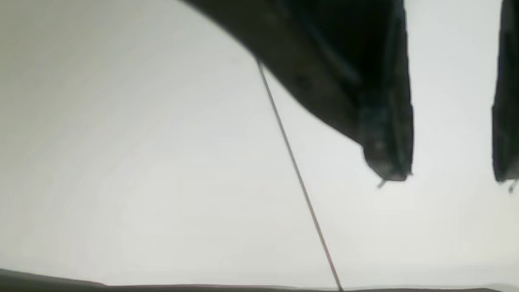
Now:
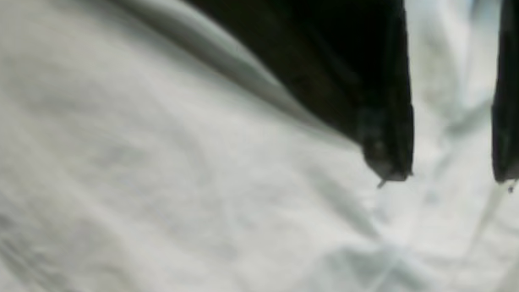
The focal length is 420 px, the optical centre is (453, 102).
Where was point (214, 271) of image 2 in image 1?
out of view
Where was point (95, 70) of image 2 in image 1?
out of view
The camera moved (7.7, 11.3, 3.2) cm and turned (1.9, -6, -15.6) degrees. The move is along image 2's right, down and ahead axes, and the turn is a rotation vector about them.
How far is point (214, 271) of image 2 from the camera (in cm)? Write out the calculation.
Same point in image 1: out of view, so can't triangulate
Depth ≈ 22.5 cm
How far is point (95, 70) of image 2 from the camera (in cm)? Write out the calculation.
Same point in image 1: out of view, so can't triangulate
Depth ≈ 20.1 cm
